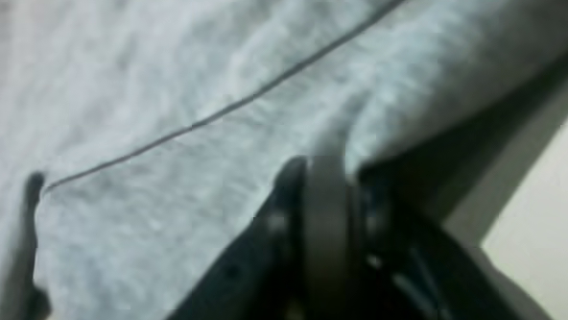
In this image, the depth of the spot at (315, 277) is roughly 9.0 cm.
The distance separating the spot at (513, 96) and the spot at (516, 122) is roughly 0.5 cm.
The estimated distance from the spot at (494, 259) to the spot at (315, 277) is 3.5 cm.
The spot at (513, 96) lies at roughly 9.5 cm from the camera.
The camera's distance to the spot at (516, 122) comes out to 9.3 cm.
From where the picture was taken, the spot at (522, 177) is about 9.3 cm away.
